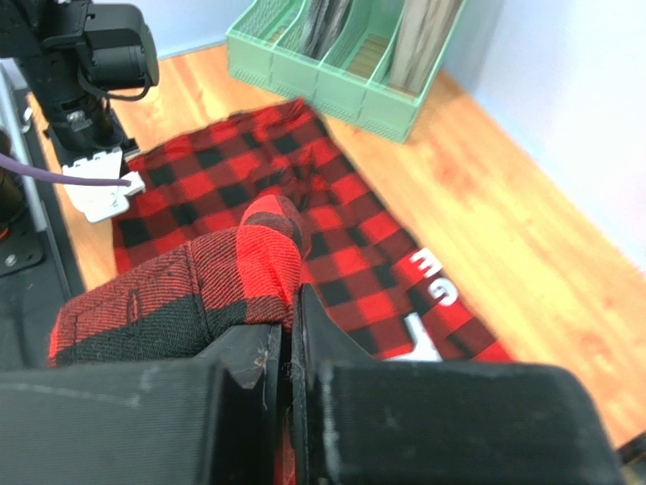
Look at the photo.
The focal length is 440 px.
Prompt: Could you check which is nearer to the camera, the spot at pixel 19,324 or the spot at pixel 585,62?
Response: The spot at pixel 19,324

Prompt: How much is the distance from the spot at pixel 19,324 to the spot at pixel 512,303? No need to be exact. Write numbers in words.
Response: Sixty-two centimetres

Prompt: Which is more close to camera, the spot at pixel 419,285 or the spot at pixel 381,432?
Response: The spot at pixel 381,432

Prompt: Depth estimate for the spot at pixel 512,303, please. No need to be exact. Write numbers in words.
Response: Sixty centimetres

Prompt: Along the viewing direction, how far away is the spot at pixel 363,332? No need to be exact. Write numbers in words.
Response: Fifty-three centimetres

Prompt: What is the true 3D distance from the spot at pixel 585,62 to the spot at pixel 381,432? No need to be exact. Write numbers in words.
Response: Seventy-five centimetres

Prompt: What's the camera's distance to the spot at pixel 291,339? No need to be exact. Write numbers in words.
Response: Ten centimetres

